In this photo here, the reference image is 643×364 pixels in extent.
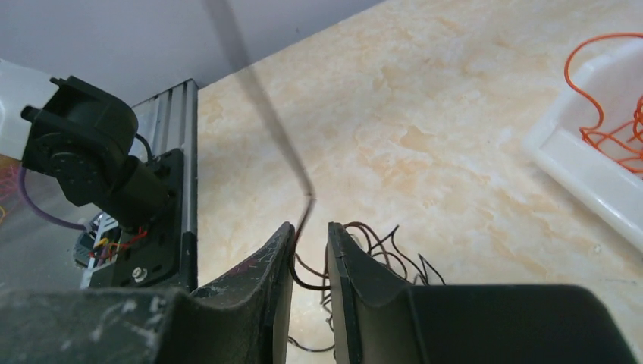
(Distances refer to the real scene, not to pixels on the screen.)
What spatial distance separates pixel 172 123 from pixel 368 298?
0.52 meters

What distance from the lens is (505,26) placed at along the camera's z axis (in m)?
0.39

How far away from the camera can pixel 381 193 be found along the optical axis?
0.30 m

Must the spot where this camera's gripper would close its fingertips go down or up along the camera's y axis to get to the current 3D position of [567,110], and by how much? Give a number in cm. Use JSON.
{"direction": "up", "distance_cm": 7.0}

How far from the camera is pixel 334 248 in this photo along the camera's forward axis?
0.11 m

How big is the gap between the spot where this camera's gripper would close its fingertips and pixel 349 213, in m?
0.15

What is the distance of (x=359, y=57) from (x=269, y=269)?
0.42 m

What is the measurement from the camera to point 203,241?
1.089 ft

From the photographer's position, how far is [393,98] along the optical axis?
14.72 inches

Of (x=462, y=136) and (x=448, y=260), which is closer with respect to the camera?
(x=448, y=260)

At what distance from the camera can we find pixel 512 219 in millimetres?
241

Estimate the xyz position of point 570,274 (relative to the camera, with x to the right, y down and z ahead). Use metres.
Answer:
(0.158, 0.058, 0.206)

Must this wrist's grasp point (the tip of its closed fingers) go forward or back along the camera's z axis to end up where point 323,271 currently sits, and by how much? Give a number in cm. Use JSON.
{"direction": "forward", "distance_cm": 11.7}

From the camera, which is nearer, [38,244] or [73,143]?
[73,143]

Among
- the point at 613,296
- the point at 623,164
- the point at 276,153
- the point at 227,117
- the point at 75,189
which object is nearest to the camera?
the point at 613,296

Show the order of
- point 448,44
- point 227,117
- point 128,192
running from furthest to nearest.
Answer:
1. point 227,117
2. point 448,44
3. point 128,192

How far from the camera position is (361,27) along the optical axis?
51.0 cm

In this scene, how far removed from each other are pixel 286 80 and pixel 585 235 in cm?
39.6

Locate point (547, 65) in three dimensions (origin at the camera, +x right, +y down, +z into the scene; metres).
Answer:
(0.228, -0.120, 0.328)

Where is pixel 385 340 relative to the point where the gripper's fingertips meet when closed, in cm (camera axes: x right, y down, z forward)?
(1.4, 0.3, -10.0)

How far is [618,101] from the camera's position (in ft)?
0.73

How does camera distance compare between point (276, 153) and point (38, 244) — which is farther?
point (38, 244)

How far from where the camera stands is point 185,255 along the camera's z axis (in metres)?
0.33

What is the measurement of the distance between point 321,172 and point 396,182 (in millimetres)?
81

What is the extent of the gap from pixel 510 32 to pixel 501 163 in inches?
8.02

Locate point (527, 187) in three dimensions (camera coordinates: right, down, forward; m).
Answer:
(0.160, 0.003, 0.253)

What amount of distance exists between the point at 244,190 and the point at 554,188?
285mm
